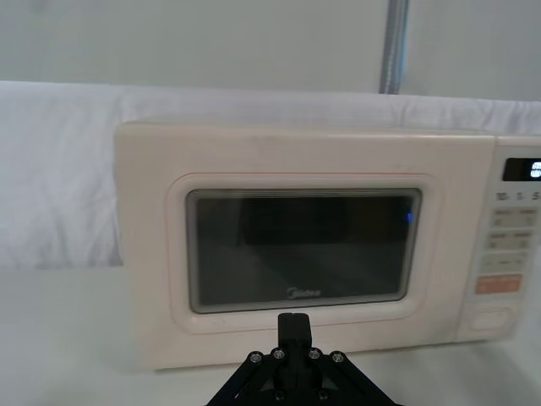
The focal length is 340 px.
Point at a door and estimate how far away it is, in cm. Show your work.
Location: (296, 245)
Opposite edges: (188, 251), (412, 249)
Apparent span = √((412 - 188)² + (251 - 249)²) = 224 px
Real span ≈ 22.7 cm
Distance from the camera = focal length × real span / apparent span = 340 × 22.7 / 224 = 34.5 cm
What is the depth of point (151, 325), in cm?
31.7
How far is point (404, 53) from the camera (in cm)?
88.6
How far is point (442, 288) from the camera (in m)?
0.361
